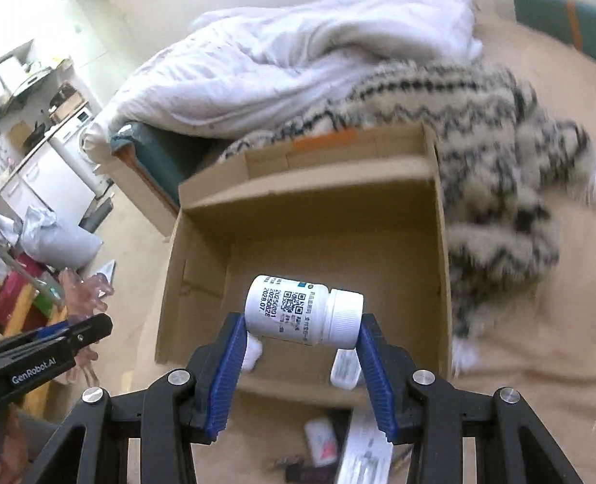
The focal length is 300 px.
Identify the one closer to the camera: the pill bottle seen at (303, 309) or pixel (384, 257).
the pill bottle seen at (303, 309)

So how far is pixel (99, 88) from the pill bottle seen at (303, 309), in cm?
348.7 cm

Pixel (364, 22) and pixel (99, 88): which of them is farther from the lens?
pixel (99, 88)

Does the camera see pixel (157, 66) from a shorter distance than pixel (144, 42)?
yes

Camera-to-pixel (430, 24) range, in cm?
57.5 cm

